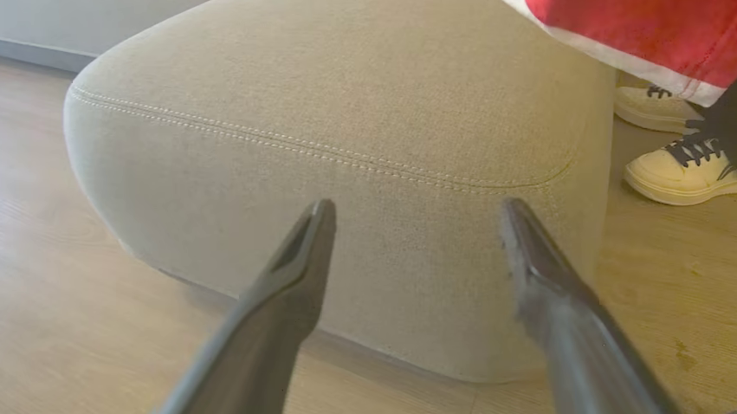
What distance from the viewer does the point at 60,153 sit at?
0.954 m

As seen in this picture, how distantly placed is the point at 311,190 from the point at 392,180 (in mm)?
71

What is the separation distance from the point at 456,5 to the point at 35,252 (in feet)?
2.514

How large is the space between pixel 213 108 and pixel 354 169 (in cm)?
15.0

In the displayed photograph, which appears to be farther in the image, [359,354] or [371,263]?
[359,354]

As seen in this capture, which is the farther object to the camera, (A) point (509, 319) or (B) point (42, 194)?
(B) point (42, 194)

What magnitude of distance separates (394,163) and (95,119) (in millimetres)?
321

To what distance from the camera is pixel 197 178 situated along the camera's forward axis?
0.409 m

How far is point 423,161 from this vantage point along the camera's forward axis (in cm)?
31.5

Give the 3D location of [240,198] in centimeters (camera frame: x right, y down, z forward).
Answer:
(-11.1, -0.8, 39.5)

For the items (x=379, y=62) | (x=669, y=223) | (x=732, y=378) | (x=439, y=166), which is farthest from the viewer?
(x=669, y=223)

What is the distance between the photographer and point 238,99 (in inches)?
15.14

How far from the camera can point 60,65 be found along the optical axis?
1.113m

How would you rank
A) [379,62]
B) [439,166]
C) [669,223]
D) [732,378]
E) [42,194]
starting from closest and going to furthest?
1. [439,166]
2. [379,62]
3. [732,378]
4. [669,223]
5. [42,194]

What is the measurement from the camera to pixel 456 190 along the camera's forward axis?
307 mm

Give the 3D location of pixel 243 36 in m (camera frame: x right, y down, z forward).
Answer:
(-0.129, -0.176, 0.444)

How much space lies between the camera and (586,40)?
210 millimetres

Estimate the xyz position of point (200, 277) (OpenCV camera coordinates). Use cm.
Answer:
(-19.1, 7.9, 53.0)

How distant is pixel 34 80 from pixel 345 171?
4.106ft

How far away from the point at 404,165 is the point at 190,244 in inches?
10.98

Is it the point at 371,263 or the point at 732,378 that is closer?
the point at 371,263

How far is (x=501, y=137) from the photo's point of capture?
31.5 cm

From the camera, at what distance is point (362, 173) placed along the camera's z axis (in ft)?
1.081
